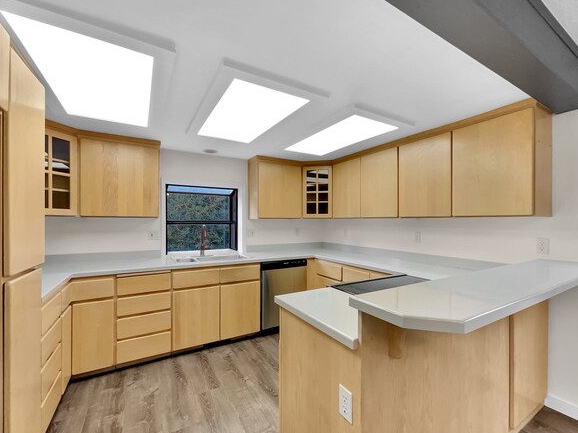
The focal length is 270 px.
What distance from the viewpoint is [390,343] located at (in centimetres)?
100

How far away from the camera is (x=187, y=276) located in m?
2.77

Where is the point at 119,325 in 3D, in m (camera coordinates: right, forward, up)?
(-1.53, 2.44, -0.99)

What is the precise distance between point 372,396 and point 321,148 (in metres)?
2.63

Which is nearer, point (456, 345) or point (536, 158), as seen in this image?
point (456, 345)

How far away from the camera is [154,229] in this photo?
10.5 feet

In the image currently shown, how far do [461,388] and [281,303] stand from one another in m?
0.97

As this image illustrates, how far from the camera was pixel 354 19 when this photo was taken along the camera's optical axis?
1.17 meters

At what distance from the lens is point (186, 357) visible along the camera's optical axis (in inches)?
106

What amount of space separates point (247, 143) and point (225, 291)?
1647 mm

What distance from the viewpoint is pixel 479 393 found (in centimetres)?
136

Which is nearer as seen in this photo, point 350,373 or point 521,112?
point 350,373

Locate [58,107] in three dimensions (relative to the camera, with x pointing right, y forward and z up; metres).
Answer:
(-1.73, 2.06, 0.82)

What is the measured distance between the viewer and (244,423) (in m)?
1.78

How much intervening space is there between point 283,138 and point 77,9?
1.83 m

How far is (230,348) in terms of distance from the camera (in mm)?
2863

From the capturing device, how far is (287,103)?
196cm

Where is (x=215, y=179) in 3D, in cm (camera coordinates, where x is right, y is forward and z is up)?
(-98, 361, 49)

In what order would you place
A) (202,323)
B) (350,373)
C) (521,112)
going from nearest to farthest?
(350,373), (521,112), (202,323)

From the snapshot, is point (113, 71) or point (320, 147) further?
point (320, 147)

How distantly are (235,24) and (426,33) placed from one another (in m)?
0.88

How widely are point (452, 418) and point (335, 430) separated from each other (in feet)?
2.04

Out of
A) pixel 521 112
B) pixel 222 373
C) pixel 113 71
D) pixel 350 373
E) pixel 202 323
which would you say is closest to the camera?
pixel 350 373
